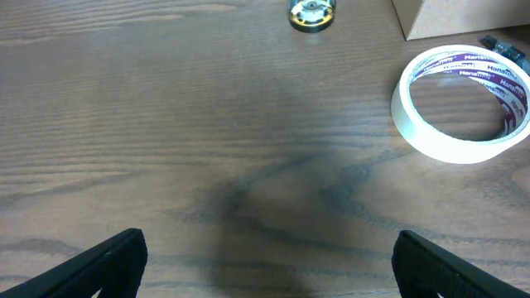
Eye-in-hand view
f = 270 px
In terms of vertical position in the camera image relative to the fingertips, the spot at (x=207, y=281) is further down.
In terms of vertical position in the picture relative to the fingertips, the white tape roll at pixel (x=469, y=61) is further up.
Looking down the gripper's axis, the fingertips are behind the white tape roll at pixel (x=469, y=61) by 14.7 centimeters.
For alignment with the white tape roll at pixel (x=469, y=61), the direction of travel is right.
